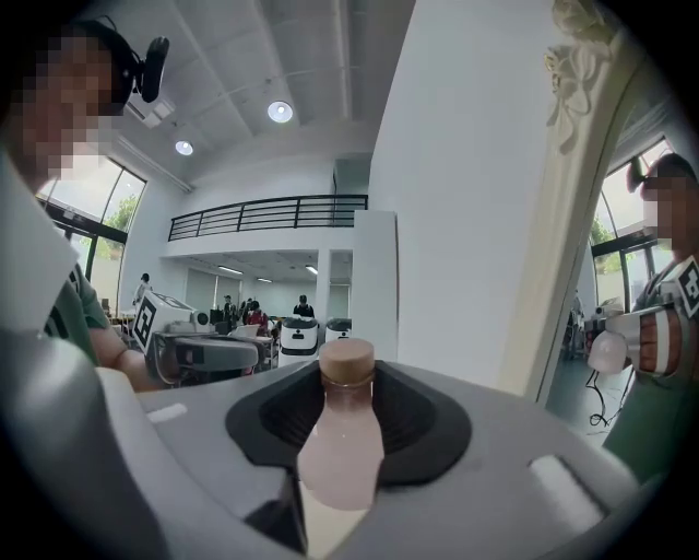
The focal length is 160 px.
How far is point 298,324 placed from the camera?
83.43 inches

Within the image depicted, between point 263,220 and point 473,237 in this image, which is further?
point 263,220

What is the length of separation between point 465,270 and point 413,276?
347mm

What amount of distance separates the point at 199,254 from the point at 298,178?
306.9cm

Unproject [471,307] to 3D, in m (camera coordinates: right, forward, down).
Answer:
(0.231, 0.271, 0.054)

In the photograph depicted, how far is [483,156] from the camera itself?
0.663 ft

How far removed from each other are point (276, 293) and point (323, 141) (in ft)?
18.821

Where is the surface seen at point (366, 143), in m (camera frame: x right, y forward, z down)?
(0.390, 3.264, -3.214)

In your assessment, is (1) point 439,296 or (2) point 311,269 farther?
(2) point 311,269

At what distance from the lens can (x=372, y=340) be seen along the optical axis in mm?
815

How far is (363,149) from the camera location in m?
3.264

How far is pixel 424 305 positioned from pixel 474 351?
27.5cm

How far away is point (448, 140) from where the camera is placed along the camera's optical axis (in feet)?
0.981

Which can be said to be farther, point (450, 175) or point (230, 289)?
point (230, 289)

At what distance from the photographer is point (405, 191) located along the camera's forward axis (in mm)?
710

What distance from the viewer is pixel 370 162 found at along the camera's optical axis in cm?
351.3

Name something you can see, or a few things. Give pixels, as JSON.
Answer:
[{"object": "pale pink bottle", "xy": [341, 443]}]

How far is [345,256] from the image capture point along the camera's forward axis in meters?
3.487
